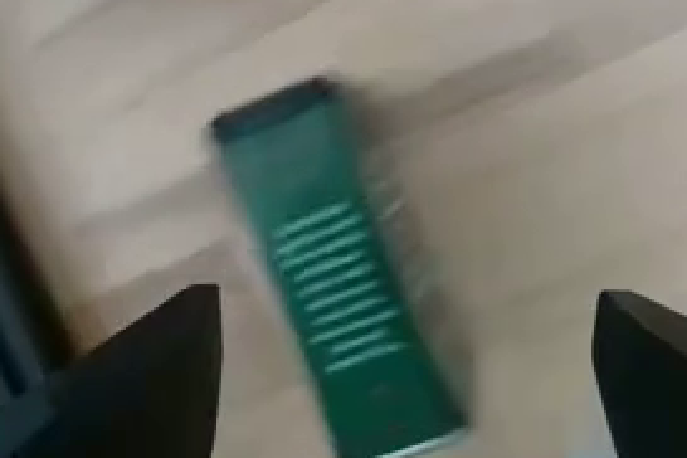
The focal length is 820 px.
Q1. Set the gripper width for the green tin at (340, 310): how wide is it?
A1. 0.026 m

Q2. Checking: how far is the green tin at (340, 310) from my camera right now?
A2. 0.173 m

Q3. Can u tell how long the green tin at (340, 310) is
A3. 0.082 m

